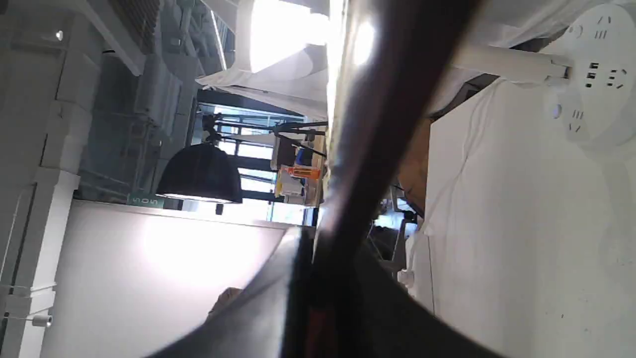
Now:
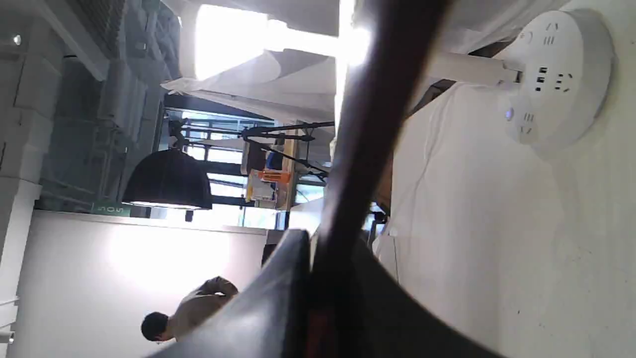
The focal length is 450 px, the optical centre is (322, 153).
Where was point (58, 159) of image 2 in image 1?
[96, 151]
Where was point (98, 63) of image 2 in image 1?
[134, 58]
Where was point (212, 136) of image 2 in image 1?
[243, 131]
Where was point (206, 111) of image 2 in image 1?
[237, 107]
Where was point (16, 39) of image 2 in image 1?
[58, 34]
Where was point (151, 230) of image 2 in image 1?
[183, 222]
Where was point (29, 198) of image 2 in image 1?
[69, 188]
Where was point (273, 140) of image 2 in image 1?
[303, 136]
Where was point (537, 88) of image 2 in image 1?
[588, 85]
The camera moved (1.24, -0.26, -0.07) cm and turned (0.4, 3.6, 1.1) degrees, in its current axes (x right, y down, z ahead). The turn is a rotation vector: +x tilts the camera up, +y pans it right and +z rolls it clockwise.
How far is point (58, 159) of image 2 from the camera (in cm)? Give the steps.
Match in image 1: (96, 151)
Lens distortion: small
Without the rotation = (96, 151) rotated by (-0.4, -3.6, -1.1) degrees = (59, 159)
Shift in x = 59 − 58 = 1 px, too small to triangulate
Depth by eye ≈ 454.7 cm
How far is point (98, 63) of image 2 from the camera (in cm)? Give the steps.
Match in image 1: (134, 58)
Lens distortion: small
Without the rotation = (134, 58) rotated by (-0.4, -3.6, -1.1) degrees = (98, 63)
Shift in x = 98 − 98 = 0 px, too small to triangulate
Depth by eye ≈ 476.9 cm
